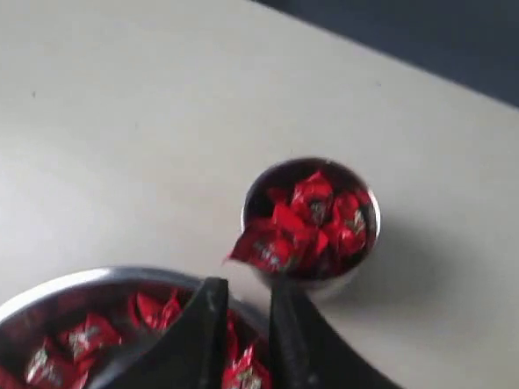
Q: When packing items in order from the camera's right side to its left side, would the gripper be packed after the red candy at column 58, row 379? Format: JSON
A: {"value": "no"}
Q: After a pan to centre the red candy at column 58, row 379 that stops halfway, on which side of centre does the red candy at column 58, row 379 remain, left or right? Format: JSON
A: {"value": "left"}
